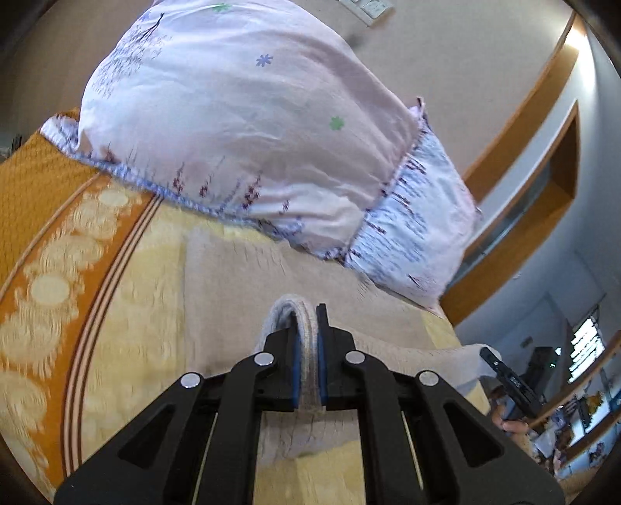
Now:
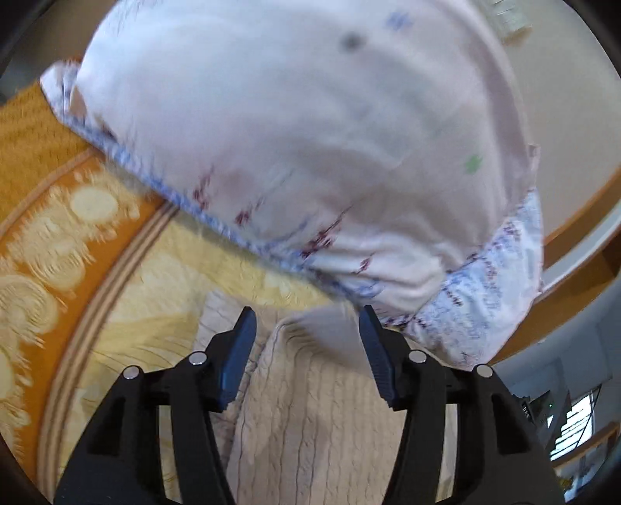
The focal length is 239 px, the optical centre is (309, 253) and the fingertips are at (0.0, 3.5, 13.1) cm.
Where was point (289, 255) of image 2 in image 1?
[236, 210]
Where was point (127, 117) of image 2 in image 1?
[129, 145]
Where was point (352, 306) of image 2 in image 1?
[290, 243]
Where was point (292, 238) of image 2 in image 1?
[234, 196]
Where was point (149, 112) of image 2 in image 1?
[143, 140]
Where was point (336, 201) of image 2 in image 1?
[252, 166]
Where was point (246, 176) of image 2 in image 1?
[201, 164]
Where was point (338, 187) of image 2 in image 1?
[250, 158]
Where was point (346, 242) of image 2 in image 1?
[268, 192]
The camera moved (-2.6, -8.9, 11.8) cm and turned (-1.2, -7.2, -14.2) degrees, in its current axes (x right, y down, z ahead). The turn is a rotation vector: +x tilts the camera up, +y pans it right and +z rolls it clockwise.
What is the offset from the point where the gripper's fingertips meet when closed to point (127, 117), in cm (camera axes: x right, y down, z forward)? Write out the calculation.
In image 1: (129, 145)
Lens distortion: too large to triangulate
Estimated depth ~ 11.1 cm
Right of the camera ~ -13.0 cm
Down from the camera ~ -9.7 cm
Offset = (right, down, depth) - fingertips = (-13.0, -9.7, 11.1) - (0.0, 3.5, 13.1) = (-13.0, -13.2, -2.0) cm
Would closing now pinch that exact spot? no
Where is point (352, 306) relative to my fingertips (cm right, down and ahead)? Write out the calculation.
In image 1: (290, 243)
Lens distortion: small
Without the rotation = (290, 243) rotated by (1.2, 7.2, 14.2) degrees = (323, 237)
Shift in y = 237 - 306 = -69 px
Pixels from centre = 237 - 253 = -16 px
Depth = (focal length * move down - pixels from centre * move ahead) / shift = (239 * (-8.9) - (-16) * 11.8) / (-69) = (-2127.1 - (-188.8)) / (-69) = -1938.3 / (-69) = 28.1 cm
Right of the camera ~ 5.2 cm
Down from the camera ~ 6.3 cm
Offset = (right, down, depth) - fingertips = (5.2, 6.3, 28.1) - (0.0, 3.5, 13.1) = (5.2, 2.8, 15.0) cm
Would closing now pinch that exact spot? no
